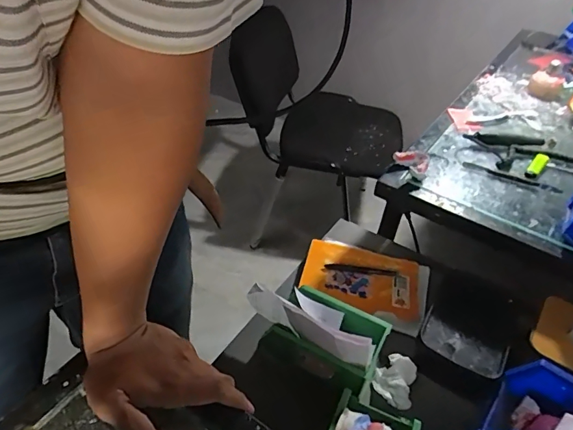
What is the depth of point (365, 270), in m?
0.794
